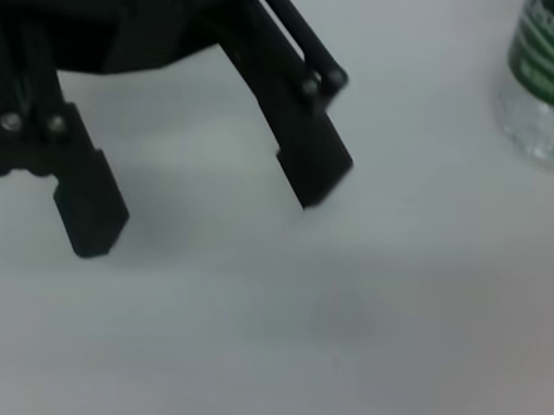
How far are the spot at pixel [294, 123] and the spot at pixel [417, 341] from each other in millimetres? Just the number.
96
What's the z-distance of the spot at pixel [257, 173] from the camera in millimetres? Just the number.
339
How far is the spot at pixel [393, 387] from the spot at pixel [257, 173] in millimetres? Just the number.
98
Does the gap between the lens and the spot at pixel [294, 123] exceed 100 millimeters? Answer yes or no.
Yes.
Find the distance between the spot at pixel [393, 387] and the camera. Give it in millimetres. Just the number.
281
